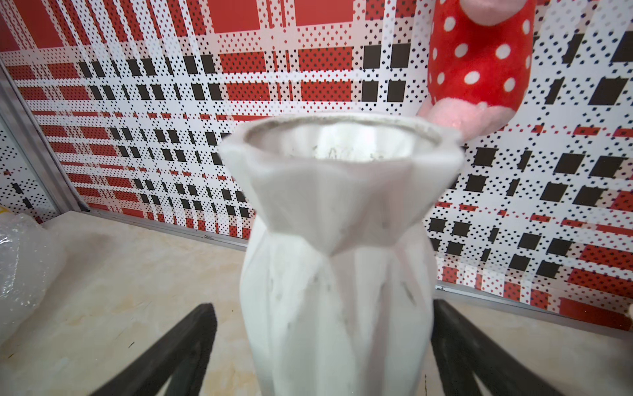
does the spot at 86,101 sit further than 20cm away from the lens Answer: Yes.
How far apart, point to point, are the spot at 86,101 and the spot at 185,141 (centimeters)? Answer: ~21.8cm.
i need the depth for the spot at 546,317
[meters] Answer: ~0.287m.
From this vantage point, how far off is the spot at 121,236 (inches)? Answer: ~17.8in.
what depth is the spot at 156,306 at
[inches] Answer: ~12.0in.
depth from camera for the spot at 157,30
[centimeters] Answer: ~31.8cm.
